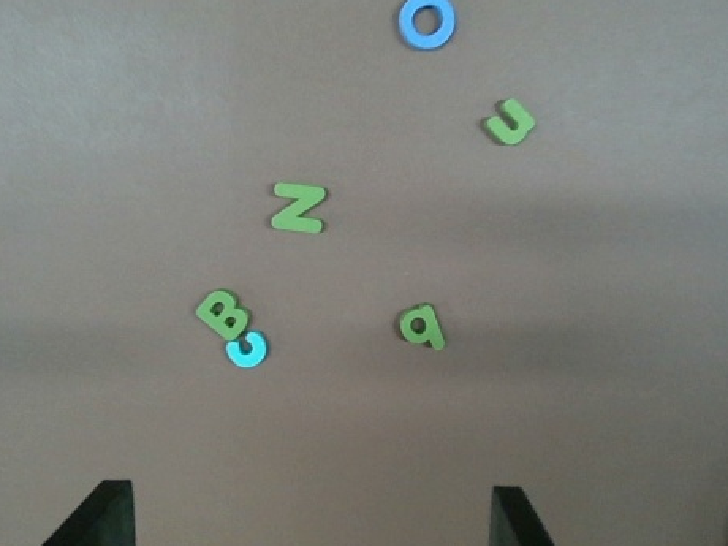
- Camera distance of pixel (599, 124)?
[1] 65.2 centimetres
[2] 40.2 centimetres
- 2
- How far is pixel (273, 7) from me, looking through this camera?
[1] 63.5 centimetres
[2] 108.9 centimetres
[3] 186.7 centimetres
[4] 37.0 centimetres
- 4
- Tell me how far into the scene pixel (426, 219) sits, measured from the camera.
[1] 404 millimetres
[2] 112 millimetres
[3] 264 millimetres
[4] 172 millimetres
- 1
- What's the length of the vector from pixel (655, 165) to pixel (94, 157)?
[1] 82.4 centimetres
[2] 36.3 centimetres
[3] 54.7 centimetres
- 2
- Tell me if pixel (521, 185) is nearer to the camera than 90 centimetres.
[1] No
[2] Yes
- 2
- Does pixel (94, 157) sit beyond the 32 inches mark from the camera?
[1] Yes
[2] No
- 2
